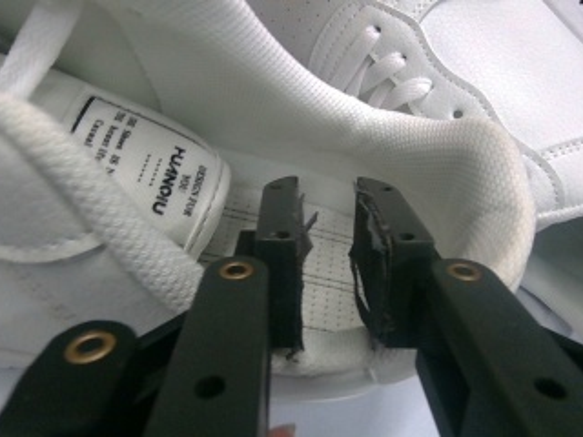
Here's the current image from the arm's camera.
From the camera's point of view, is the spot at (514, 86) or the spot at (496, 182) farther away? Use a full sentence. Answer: Depth comparison of the spot at (496, 182) and the spot at (514, 86): the farther is the spot at (514, 86).
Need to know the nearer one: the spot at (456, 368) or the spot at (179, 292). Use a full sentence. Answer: Of the spot at (456, 368) and the spot at (179, 292), the camera is closer to the spot at (456, 368).
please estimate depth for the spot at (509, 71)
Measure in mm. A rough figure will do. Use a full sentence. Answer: The z-distance from the camera to the spot at (509, 71) is 147 mm.
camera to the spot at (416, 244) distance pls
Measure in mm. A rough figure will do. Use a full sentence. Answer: The scene depth at the spot at (416, 244) is 80 mm.
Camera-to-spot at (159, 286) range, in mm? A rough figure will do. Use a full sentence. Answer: From where the picture was taken, the spot at (159, 286) is about 90 mm away.
